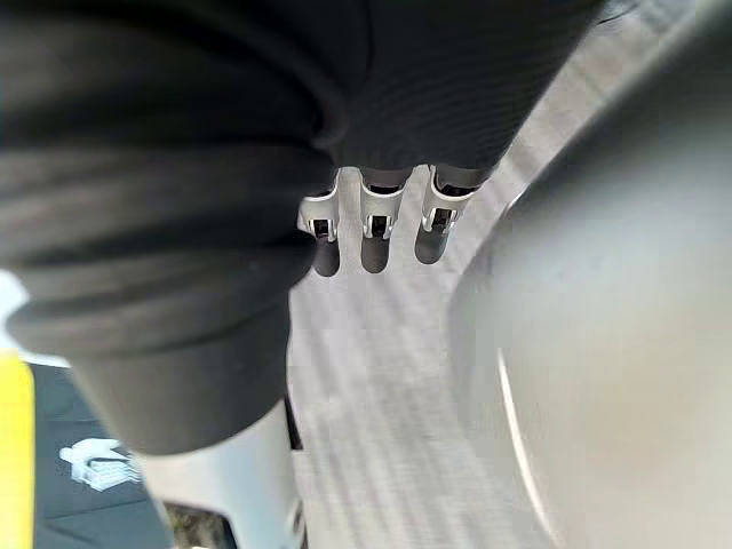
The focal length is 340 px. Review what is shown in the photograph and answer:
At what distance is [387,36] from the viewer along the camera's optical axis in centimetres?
4.4

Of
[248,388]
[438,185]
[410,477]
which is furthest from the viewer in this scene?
[410,477]

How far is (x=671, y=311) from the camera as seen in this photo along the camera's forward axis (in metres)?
0.151

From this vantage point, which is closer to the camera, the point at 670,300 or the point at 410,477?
the point at 670,300

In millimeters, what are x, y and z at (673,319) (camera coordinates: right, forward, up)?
(140, 151, -13)

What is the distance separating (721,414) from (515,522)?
469mm

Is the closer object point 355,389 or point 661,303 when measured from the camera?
point 661,303

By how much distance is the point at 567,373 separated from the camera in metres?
0.195

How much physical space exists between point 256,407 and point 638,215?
0.609ft

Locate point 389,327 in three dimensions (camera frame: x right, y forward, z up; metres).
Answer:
(0.065, 0.667, -0.074)

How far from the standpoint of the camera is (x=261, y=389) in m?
0.063

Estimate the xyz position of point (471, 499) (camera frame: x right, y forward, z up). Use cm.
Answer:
(17.9, 53.5, -32.5)

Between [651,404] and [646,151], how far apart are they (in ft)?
0.381

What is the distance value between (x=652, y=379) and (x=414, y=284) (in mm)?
507

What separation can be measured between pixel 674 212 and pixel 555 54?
14.3 cm

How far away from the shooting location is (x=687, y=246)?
14.5 centimetres

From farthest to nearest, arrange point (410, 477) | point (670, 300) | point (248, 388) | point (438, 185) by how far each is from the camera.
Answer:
point (410, 477)
point (670, 300)
point (438, 185)
point (248, 388)

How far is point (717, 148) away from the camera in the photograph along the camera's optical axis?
0.439ft

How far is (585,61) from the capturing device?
60.6 centimetres

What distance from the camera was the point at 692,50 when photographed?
14.2cm

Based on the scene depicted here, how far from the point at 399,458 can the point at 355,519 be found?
0.142 meters

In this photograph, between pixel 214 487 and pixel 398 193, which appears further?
pixel 398 193

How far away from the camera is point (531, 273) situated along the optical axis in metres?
0.149
